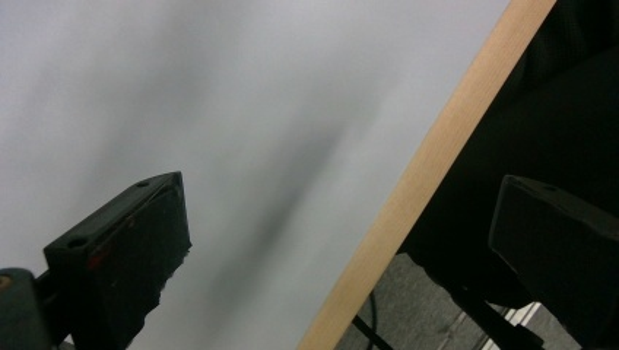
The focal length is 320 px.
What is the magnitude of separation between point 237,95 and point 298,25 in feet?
0.16

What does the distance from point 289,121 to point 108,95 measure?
3.49 inches

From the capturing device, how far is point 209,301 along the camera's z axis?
174 mm

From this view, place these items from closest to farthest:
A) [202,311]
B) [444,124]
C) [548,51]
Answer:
[202,311], [444,124], [548,51]

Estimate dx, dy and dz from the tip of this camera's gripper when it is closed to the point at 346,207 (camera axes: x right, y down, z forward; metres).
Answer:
(0.011, 0.012, 0.067)

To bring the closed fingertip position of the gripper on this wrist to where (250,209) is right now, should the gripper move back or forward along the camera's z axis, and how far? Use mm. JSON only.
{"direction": "forward", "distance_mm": 58}

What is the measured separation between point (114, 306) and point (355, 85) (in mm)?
147

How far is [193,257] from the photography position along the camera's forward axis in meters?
0.17

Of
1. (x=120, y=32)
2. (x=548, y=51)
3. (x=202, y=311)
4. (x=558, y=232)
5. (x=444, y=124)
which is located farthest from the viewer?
(x=548, y=51)

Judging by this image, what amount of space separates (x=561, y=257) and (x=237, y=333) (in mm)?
163

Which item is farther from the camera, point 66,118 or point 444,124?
point 444,124

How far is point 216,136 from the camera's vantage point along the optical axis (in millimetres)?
163

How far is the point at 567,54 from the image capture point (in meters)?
0.23

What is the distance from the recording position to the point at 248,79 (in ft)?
0.53

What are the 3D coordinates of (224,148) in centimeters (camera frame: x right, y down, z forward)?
(-4.4, -1.4, 16.4)

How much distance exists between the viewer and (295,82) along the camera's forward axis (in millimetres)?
165

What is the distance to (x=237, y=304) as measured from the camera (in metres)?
0.18

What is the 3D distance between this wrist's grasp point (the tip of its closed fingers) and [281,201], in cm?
6.6

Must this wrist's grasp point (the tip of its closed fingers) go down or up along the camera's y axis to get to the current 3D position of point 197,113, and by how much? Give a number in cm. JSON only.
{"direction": "up", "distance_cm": 3.8}

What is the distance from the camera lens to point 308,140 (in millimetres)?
171

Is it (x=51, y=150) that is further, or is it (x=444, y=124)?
(x=444, y=124)

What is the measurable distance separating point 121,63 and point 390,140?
0.14m

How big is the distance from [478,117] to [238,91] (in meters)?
0.15

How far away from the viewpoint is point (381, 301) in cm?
72.8

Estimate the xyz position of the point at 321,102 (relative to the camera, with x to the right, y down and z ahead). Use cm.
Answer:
(0.7, -3.8, 16.9)

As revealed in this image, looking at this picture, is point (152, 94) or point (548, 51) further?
point (548, 51)

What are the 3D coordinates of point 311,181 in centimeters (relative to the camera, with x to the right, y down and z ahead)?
(0.2, 0.4, 17.4)
